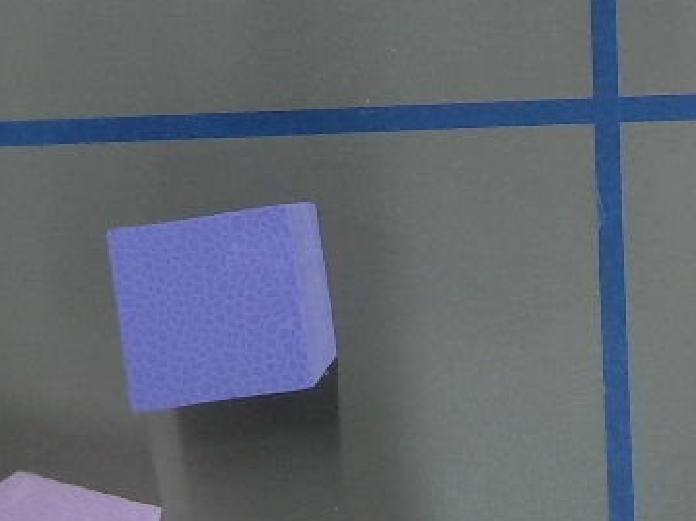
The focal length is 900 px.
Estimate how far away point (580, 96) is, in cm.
35.0
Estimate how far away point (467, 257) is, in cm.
35.1
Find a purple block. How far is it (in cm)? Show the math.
Pixel: (220, 294)
Opposite edges: (210, 217), (236, 396)
Size in the image = √((236 - 210)² + (396 - 217)²) = 181 px
Real size ≈ 5.9 cm
Distance = focal length · real size / size in the image = 900 · 5.9 / 181 = 29.3 cm
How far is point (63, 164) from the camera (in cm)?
35.4
